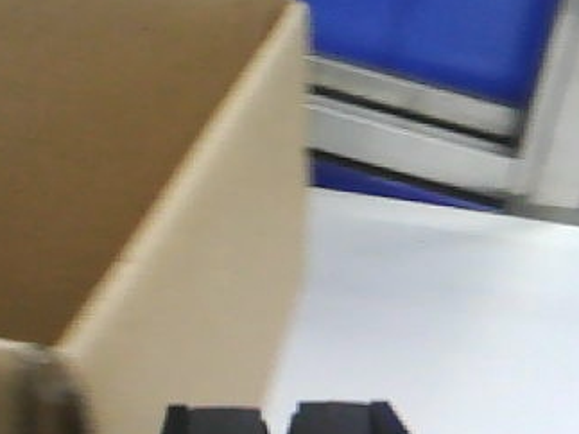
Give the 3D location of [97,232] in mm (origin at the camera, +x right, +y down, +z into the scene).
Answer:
(-97, 8, 447)

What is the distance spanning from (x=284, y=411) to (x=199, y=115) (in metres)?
0.210

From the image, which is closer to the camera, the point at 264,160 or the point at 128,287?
the point at 128,287

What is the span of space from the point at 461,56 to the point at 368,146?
118 mm

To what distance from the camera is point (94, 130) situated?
1.382ft

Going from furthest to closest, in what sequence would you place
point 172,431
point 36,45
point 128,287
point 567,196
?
point 567,196 > point 36,45 > point 128,287 > point 172,431

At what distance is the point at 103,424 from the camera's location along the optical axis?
0.172 m

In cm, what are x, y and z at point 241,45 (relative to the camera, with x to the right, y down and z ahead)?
(-2.1, -7.6, 39.2)

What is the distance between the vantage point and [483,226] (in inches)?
30.50

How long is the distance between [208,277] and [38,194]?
0.214m

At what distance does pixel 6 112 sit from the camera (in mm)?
424

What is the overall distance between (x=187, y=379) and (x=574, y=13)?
61.7cm

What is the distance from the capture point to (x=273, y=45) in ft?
1.067

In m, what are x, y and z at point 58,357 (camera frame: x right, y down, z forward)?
(-0.041, 0.025, 0.157)

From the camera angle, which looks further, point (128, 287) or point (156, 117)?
point (156, 117)

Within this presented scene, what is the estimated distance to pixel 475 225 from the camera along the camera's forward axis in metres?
0.776

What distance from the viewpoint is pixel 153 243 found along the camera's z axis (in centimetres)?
20.0

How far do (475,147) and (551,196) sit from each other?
0.084 metres

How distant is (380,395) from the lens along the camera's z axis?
57.3 centimetres

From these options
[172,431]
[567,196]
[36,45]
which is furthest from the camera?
[567,196]

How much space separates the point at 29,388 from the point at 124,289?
0.033m

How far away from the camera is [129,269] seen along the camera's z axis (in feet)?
0.618

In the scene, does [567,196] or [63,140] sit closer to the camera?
[63,140]
